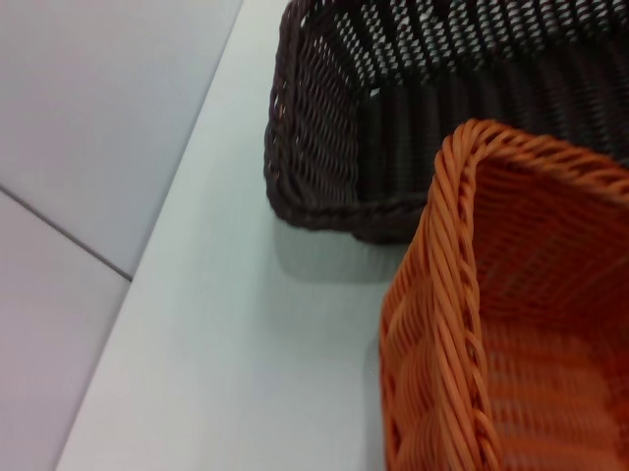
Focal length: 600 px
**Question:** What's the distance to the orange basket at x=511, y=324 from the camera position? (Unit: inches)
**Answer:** approx. 14.7 in

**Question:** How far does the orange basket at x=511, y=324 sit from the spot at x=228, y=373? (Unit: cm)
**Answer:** approx. 20.1 cm

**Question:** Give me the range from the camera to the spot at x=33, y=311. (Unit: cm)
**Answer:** approx. 44.6 cm

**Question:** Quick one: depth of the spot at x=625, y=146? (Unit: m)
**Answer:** approx. 0.415 m

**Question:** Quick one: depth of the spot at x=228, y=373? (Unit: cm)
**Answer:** approx. 44.0 cm

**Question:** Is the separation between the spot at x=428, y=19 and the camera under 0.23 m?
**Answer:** no

